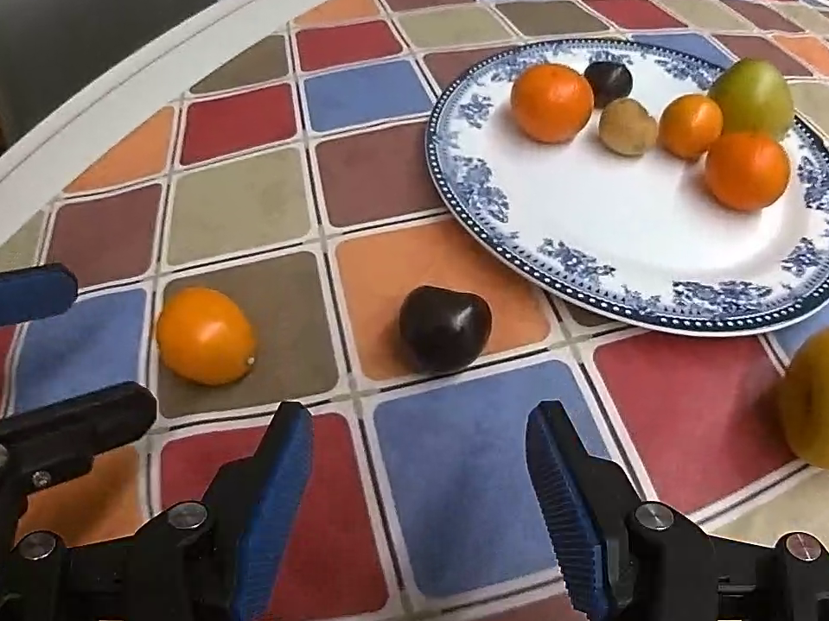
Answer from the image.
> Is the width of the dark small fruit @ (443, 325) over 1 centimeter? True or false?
True
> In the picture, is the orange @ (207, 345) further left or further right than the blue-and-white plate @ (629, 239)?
Left
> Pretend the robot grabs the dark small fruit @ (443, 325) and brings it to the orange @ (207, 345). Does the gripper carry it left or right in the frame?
Left
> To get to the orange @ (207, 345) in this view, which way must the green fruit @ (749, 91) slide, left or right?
Left
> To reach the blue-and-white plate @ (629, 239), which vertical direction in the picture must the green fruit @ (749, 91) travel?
Down
